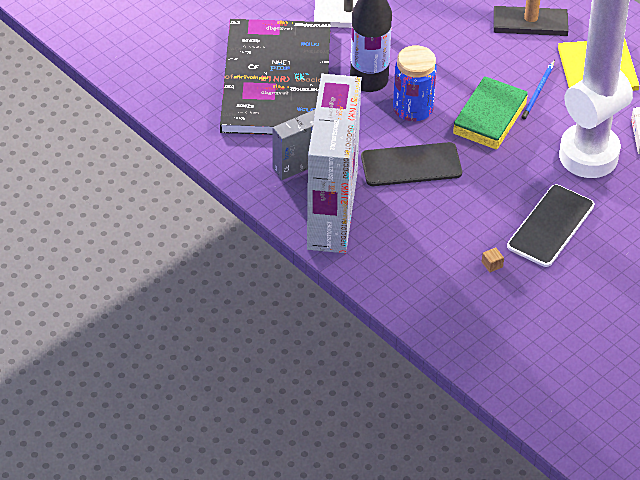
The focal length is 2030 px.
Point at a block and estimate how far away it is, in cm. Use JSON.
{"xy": [492, 260], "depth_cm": 289.0}
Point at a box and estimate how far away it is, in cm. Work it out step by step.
Position in the image: (333, 163)
Endpoints: (329, 251), (336, 75)
Apparent size = √((336 − 329)² + (251 − 75)²) = 176 px
Real size ≈ 25.3 cm
Distance = focal length × real size / apparent size = 2030 × 25.3 / 176 = 291.8 cm
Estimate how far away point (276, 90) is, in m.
3.113
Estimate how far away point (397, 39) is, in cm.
321.7
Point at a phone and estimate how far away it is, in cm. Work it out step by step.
Position in the image: (411, 164)
Endpoints: (363, 168), (458, 159)
Apparent size = √((458 − 363)² + (168 − 159)²) = 95 px
Real size ≈ 14.3 cm
Distance = focal length × real size / apparent size = 2030 × 14.3 / 95 = 305.6 cm
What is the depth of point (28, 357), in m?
3.702
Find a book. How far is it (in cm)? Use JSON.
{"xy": [272, 73], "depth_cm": 313.7}
